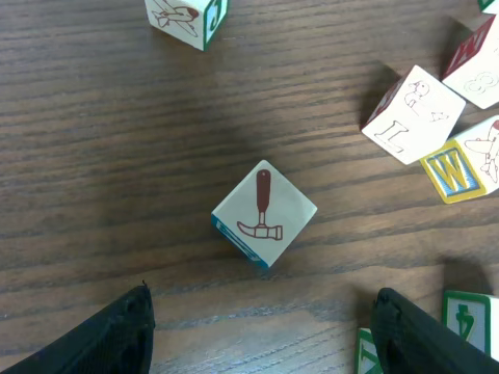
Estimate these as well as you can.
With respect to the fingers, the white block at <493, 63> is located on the right.
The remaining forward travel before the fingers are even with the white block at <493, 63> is 11.1 centimetres.
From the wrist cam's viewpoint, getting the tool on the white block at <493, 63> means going up.
